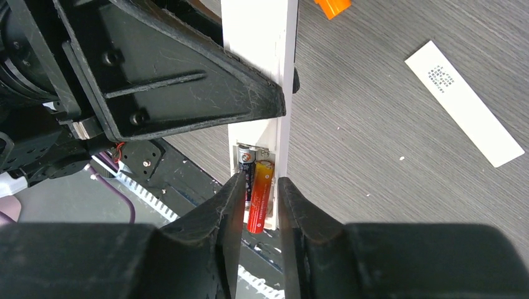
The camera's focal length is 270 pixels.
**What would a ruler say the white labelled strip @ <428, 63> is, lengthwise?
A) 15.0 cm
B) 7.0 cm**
A

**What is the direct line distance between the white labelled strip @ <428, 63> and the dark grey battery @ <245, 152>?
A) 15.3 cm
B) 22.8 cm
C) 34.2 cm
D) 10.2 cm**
B

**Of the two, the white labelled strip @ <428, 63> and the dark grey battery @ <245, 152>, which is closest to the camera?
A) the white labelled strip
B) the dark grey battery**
B

